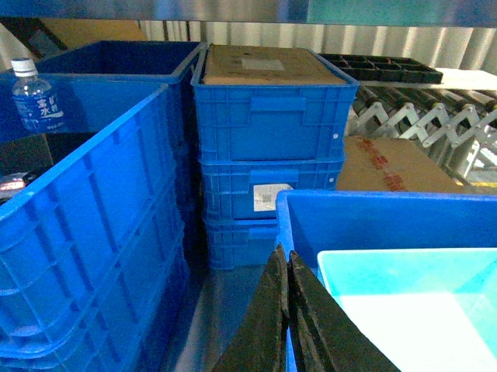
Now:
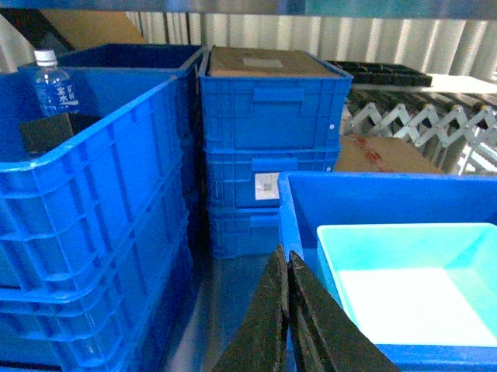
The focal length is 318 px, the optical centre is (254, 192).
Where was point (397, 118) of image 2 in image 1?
[405, 118]
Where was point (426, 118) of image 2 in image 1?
[436, 118]
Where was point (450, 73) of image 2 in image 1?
[460, 67]
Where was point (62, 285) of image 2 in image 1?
[33, 338]
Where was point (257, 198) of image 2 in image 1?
[256, 209]
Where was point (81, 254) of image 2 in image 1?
[54, 303]
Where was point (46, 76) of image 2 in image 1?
[25, 87]
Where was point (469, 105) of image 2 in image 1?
[481, 103]
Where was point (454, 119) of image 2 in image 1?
[465, 119]
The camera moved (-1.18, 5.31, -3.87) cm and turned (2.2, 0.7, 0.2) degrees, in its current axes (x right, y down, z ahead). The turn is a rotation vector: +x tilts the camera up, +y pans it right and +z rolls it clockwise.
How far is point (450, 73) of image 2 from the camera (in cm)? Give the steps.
In image 1: (460, 67)
Lens distortion: small
With the camera's turn undone = (460, 67) rotated by (-2.2, -0.7, -0.2) degrees = (451, 81)
Parallax in y = 81 − 73 = 8 px, too small to triangulate
Depth ≈ 164.9 cm
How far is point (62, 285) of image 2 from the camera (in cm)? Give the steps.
In image 1: (33, 338)
Lens distortion: small
With the camera's turn undone = (33, 338) rotated by (-2.2, -0.7, -0.2) degrees = (23, 355)
Parallax in y = 355 − 285 = 70 px
Pixels from centre = 355 − 192 = 163 px
Depth = (focal length × move down − pixels from centre × move ahead) ÷ parallax = (318 × 5.31 − 163 × (-3.87)) ÷ 70 = (1688.58 − (-630.81)) ÷ 70 = 2319.39 ÷ 70 = 33.1 cm
